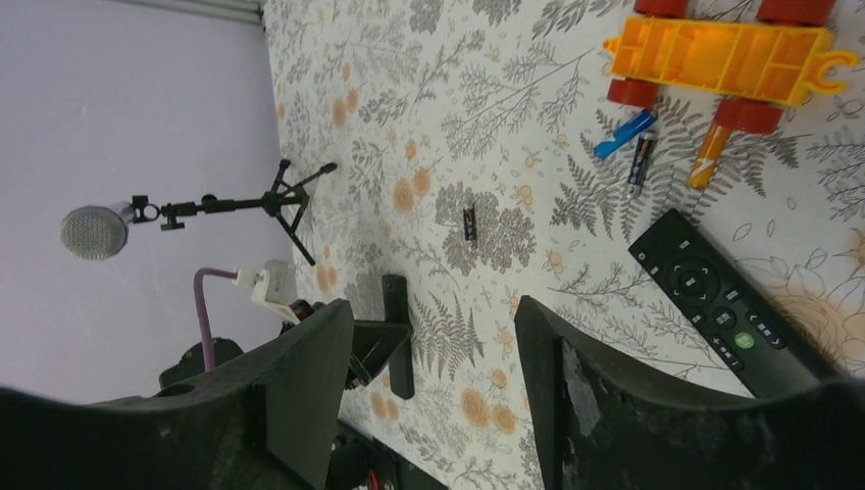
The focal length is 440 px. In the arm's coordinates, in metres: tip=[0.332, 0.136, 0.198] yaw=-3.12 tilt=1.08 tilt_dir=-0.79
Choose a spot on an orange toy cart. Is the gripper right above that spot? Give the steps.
Orange toy cart: at (758, 63)
Going straight down, the gripper lands at: (681, 244)
Error right in the image ≈ 0.033 m
Error up in the image ≈ 0.093 m
Image right, in the arm's axes = (cos(yaw), sin(yaw)) = (cos(-3.12), sin(-3.12)) = (-1.000, -0.022)
Image up, in the arm's axes = (-sin(yaw), cos(yaw)) = (0.022, -1.000)
Move = error right × image right + error up × image up = 0.033 × (-1.000, -0.022) + 0.093 × (0.022, -1.000) = (-0.031, -0.094) m
New position = tip + move = (0.332, 0.136) + (-0.031, -0.094) = (0.301, 0.042) m
Length of the move = √((-0.031)² + (-0.094)²) = 0.099 m
Lined up (within 0.02 m)? 0.099 ≥ 0.02, so no
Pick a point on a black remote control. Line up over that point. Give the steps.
Black remote control: at (779, 364)
Going straight down, the gripper lands at: (681, 244)
Error right in the image ≈ 0.054 m
Error up in the image ≈ -0.055 m
Image right, in the arm's axes = (cos(yaw), sin(yaw)) = (cos(-3.12), sin(-3.12)) = (-1.000, -0.022)
Image up, in the arm's axes = (-sin(yaw), cos(yaw)) = (0.022, -1.000)
Move = error right × image right + error up × image up = 0.054 × (-1.000, -0.022) + (-0.055) × (0.022, -1.000) = (-0.055, 0.054) m
New position = tip + move = (0.332, 0.136) + (-0.055, 0.054) = (0.277, 0.190) m
Length of the move = √((-0.055)² + 0.054²) = 0.077 m
Lined up to begin with (within 0.02 m)? 0.077 ≥ 0.02, so no
